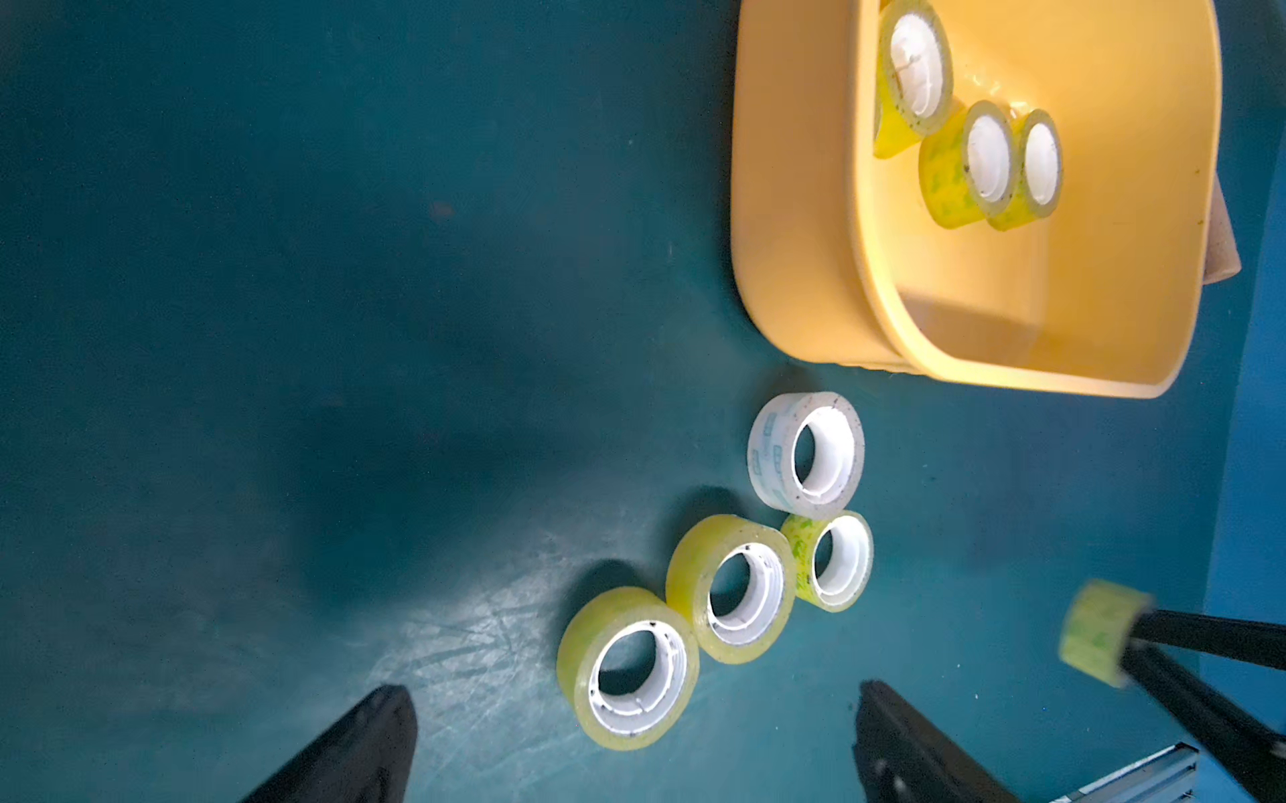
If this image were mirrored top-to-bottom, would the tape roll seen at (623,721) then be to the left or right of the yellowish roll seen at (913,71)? left
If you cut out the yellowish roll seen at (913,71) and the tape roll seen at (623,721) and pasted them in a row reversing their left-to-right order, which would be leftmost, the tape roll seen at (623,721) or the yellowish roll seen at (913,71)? the yellowish roll
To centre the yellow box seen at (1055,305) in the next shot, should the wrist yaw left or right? right
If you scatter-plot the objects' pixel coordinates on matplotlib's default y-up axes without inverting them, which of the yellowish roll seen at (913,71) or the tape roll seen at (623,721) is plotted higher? the tape roll
